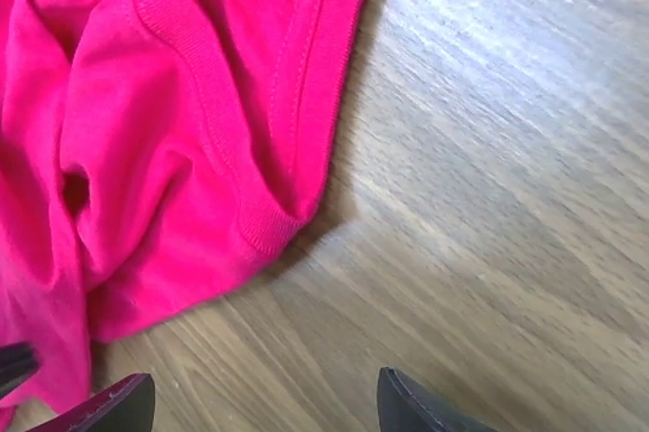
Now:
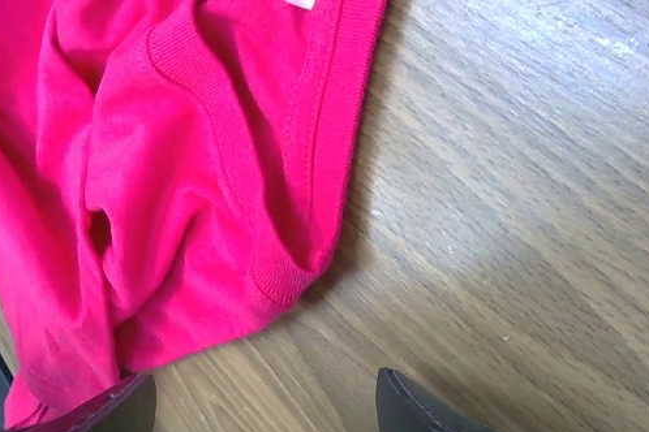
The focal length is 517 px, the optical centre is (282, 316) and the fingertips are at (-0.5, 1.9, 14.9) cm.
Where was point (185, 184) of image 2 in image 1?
[166, 142]
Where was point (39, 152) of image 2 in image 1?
[6, 114]
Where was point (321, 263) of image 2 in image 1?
[308, 211]
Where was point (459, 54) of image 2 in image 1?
[439, 12]
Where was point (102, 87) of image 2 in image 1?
[83, 43]
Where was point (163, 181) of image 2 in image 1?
[143, 140]
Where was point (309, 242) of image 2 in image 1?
[294, 194]
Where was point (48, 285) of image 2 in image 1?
[16, 248]
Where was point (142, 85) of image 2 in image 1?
[126, 40]
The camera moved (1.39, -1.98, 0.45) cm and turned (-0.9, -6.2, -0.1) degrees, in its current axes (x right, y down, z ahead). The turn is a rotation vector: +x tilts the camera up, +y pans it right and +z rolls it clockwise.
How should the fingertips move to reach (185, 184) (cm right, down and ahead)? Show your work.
Match in image 1: (166, 142)
Lens distortion: small
Without the rotation = (166, 142) rotated by (0.9, 6.2, 0.1) degrees = (223, 136)
Shift in y = 136 - 184 = -48 px
Pixels from centre = 136 - 316 = -180 px
Depth = (focal length · move down - pixels from centre · move ahead) / shift = (517 · (-1.98) - (-180) · 0.45) / (-48) = (-1023.66 - (-81)) / (-48) = -942.66 / (-48) = 19.6 cm
Right of the camera = (x - centre x) · depth / focal length = (185 - 282) · 19.6 / 517 = -3.7 cm
Down from the camera = (y - centre y) · depth / focal length = (184 - 316) · 19.6 / 517 = -5.0 cm
From the fingertips = (right, down, depth) - fingertips = (-3.7, -5.0, 19.6) - (-0.5, 1.9, 14.9) = (-3.2, -6.9, 4.7) cm
If I closed now, would that point be between the fingertips? no
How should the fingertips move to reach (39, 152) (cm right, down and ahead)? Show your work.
Match in image 1: (6, 114)
Lens distortion: small
Without the rotation = (6, 114) rotated by (0.9, 6.2, 0.1) degrees = (73, 114)
Shift in y = 114 - 152 = -38 px
Pixels from centre = 114 - 316 = -202 px
Depth = (focal length · move down - pixels from centre · move ahead) / shift = (517 · (-1.98) - (-202) · 0.45) / (-38) = (-1023.66 - (-90.9)) / (-38) = -932.76 / (-38) = 24.5 cm
Right of the camera = (x - centre x) · depth / focal length = (39 - 282) · 24.5 / 517 = -11.5 cm
Down from the camera = (y - centre y) · depth / focal length = (152 - 316) · 24.5 / 517 = -7.8 cm
From the fingertips = (right, down, depth) - fingertips = (-11.5, -7.8, 24.5) - (-0.5, 1.9, 14.9) = (-11.0, -9.7, 9.6) cm
If I closed now, would that point be between the fingertips? no
